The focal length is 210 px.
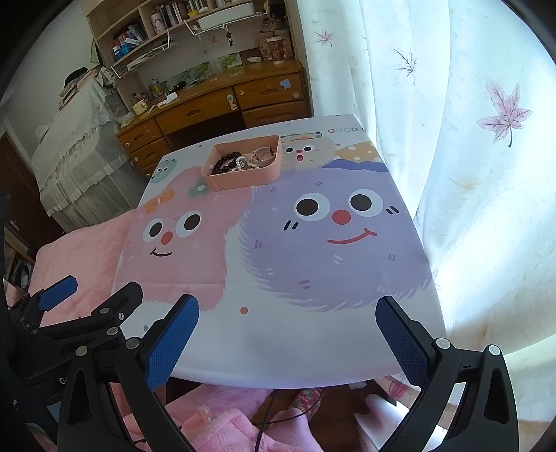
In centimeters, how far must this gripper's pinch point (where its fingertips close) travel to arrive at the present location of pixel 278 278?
20.2

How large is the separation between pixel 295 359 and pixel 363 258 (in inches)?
7.22

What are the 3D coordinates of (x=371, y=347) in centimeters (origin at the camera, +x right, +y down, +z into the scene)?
(11.6, 14.9, 25.3)

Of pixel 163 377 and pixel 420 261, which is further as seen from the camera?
pixel 420 261

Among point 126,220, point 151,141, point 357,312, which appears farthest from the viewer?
point 151,141

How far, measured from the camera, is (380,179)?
400mm

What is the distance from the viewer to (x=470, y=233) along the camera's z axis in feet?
0.639

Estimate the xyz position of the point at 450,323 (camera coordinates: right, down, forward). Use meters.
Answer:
(0.248, 0.128, 0.238)

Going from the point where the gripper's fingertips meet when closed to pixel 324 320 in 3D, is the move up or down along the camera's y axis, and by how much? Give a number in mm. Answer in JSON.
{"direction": "down", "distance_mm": 78}

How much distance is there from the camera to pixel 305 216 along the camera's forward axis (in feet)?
1.253

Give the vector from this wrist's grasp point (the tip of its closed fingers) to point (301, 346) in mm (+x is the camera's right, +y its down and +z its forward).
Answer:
(18, 112, 143)

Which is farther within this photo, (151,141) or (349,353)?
(151,141)

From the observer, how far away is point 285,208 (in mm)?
399

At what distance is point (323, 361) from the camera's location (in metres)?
0.256

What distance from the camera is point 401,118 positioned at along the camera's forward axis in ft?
0.959

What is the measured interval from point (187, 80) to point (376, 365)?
181.4cm

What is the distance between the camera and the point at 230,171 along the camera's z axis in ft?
1.497

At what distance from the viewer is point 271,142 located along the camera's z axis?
1.572 ft

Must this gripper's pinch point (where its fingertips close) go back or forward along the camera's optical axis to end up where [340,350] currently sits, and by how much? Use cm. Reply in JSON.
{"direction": "forward", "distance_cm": 13.1}

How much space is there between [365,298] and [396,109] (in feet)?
1.060

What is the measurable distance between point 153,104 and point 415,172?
4.608ft

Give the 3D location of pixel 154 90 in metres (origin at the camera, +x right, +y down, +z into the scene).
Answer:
(-0.984, -1.095, 1.054)

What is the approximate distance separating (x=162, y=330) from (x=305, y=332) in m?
0.240

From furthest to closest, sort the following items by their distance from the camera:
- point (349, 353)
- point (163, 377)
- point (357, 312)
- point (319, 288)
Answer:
1. point (319, 288)
2. point (357, 312)
3. point (349, 353)
4. point (163, 377)

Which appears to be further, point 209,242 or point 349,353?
point 209,242

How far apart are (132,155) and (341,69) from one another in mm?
1309

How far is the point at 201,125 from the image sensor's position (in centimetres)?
101.2
